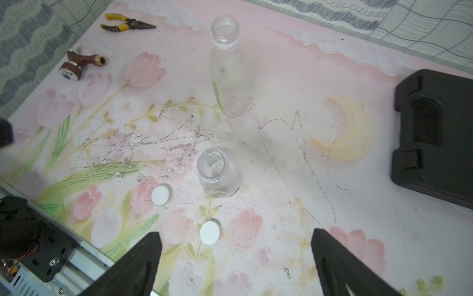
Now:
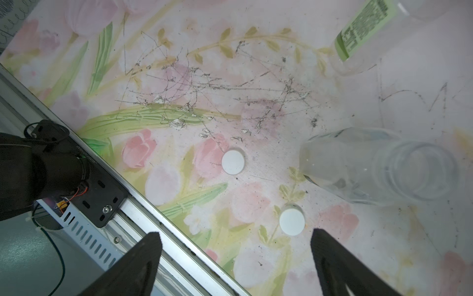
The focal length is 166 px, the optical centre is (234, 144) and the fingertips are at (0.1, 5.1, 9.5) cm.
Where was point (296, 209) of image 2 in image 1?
[211, 221]
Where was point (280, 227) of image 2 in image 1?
[202, 240]
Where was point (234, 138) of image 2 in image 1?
[162, 177]
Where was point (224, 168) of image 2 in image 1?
[154, 202]
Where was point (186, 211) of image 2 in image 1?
[125, 247]
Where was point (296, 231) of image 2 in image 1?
[214, 240]
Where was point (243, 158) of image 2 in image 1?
[168, 190]
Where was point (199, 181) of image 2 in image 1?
[135, 217]
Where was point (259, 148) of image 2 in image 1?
[181, 180]
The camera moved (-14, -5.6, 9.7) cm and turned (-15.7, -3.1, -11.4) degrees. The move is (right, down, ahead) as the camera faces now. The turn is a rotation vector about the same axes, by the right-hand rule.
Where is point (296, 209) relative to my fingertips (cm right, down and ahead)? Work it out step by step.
Same point in image 1: (211, 221)
Lens distortion: small
With the camera's turn undone = (211, 221) rotated by (15.7, 3.1, 11.4) degrees = (212, 166)
Parallax in x = 212 - 296 = -84 px
Pixels from centre = 212 - 234 = -22 px
Depth = (focal length * move right - pixels from centre * move ahead) / parallax = (166 * (-14) - (-22) * 9.7) / (-84) = (-2324 - (-213.4)) / (-84) = -2110.6 / (-84) = 25.1 cm
Right of the camera ~ 9.4 cm
Down from the camera ~ 9.1 cm
Offset = (right, down, depth) - fingertips = (9.4, 9.1, 25.1) - (0.1, 5.1, 9.5) = (9.3, 4.0, 15.6) cm
Would the fingertips close on that exact spot? no
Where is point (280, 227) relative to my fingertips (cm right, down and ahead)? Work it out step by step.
Same point in image 1: (202, 240)
Lens distortion: small
With the camera's turn undone = (202, 240) rotated by (15.7, 3.1, 11.4) degrees = (202, 180)
Parallax in x = 202 - 280 = -78 px
Pixels from centre = 202 - 234 = -32 px
Depth = (focal length * move right - pixels from centre * move ahead) / parallax = (166 * (-14) - (-32) * 9.7) / (-78) = (-2324 - (-310.4)) / (-78) = -2013.6 / (-78) = 25.8 cm
Right of the camera ~ 7.3 cm
Down from the camera ~ 12.0 cm
Offset = (right, down, depth) - fingertips = (7.3, 12.0, 25.8) - (0.1, 5.1, 9.5) = (7.2, 6.9, 16.3) cm
Would the fingertips close on that exact spot? no
